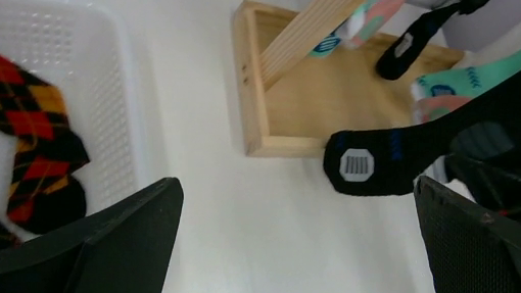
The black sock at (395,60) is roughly 4.6 cm across.
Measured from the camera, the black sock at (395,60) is 74.8 cm away.
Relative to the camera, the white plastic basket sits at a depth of 44.3 cm.
